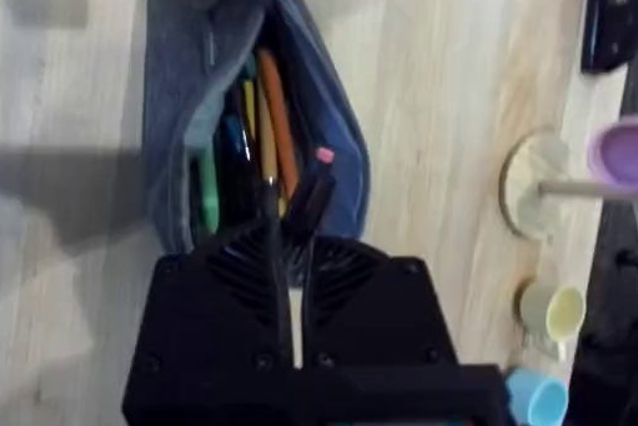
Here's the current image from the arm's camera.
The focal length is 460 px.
Seen from the camera, the purple-topped stand near <634, 151> lies at a depth of fourteen inches.
The yellow cup near <553, 314> sits seventeen inches from the camera.
The photo places the black stapler near <622, 20> at a depth of seventeen inches.
In camera coordinates, the bag near <341, 158> has a depth of eleven inches.
